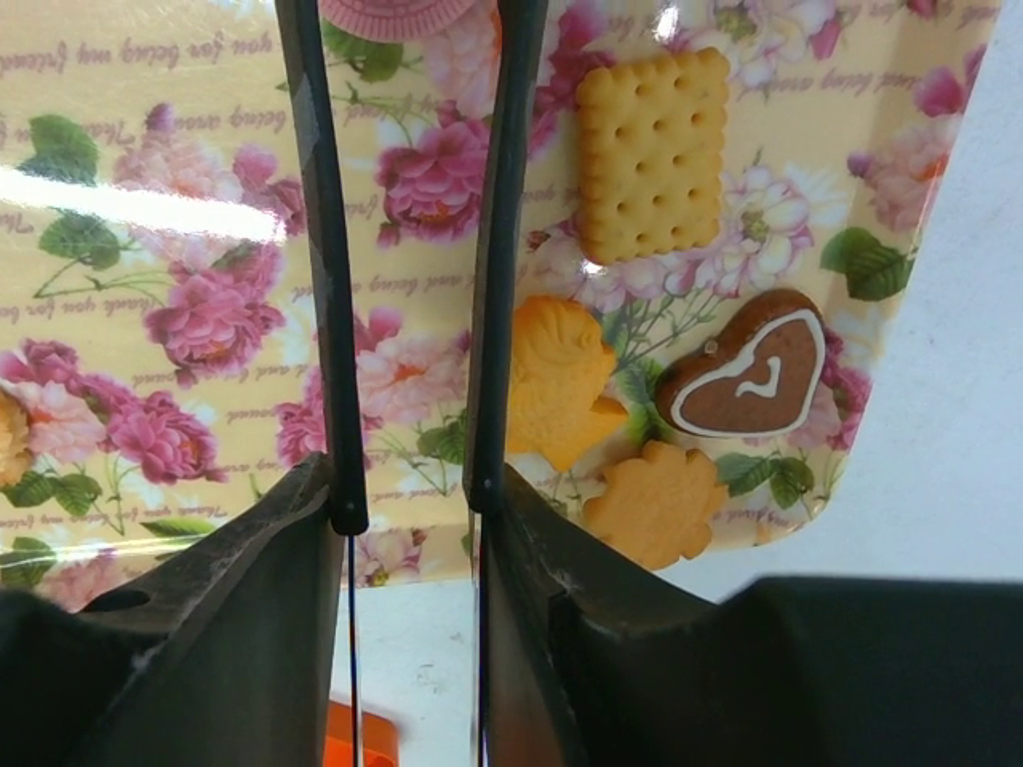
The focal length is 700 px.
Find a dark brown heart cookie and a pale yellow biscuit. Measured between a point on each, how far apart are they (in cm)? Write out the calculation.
Dark brown heart cookie: pixel (737, 390), depth ≈ 19.9 cm
Pale yellow biscuit: pixel (652, 103), depth ≈ 15.3 cm
Gap across the image ≈ 7.6 cm
Depth gap = 19.9 − 15.3 = 4.6 cm
Straight-line distance = √(gap across the image² + depth gap²) = √(7.6² + 4.6²) = 8.9 cm
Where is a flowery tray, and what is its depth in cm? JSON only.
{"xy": [27, 219], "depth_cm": 16.7}
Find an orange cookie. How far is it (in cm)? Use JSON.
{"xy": [563, 419], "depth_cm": 19.2}
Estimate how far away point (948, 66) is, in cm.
15.4
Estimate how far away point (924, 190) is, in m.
0.166
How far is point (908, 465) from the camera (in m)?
0.239
